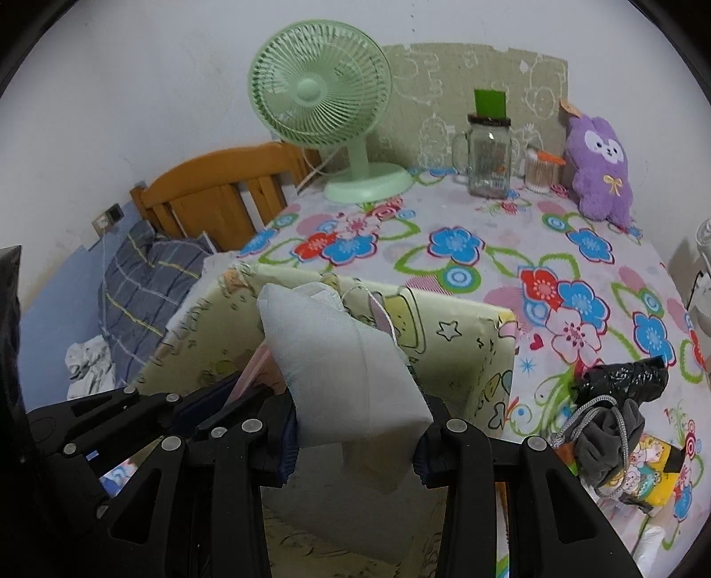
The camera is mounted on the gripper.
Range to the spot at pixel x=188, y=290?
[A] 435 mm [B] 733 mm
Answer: B
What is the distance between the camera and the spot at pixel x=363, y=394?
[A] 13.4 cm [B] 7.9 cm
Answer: B
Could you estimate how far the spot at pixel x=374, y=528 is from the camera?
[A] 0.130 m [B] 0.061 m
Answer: A
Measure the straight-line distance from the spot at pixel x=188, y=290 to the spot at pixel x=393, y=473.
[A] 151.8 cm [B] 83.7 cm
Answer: B
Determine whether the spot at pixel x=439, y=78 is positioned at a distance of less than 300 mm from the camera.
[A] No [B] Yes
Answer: A
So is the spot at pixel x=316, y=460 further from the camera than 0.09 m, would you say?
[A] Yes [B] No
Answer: A
